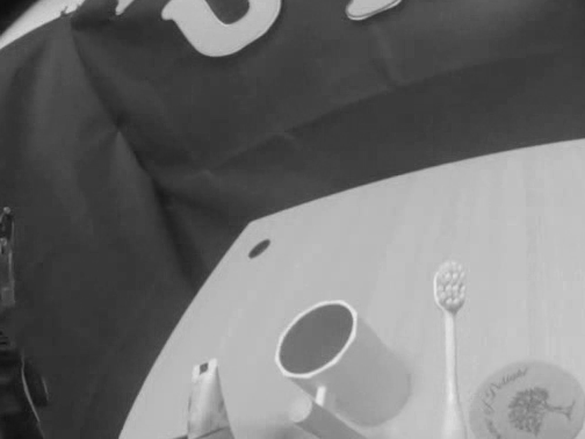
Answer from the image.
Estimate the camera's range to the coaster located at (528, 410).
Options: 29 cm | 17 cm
17 cm
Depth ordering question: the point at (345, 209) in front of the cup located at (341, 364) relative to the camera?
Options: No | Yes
No
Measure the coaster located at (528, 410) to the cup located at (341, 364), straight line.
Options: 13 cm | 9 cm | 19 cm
13 cm
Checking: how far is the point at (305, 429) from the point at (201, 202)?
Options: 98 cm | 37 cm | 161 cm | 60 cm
98 cm
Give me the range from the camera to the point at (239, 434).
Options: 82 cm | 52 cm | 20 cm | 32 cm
32 cm
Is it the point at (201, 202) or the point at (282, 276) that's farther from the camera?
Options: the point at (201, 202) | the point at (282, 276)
the point at (201, 202)
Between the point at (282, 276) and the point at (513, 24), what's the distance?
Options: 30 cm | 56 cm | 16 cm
56 cm
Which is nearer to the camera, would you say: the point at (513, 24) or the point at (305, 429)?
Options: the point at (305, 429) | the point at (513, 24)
the point at (305, 429)
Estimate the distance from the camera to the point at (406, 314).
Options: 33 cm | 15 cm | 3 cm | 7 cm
33 cm
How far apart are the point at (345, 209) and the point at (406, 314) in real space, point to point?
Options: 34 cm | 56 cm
34 cm
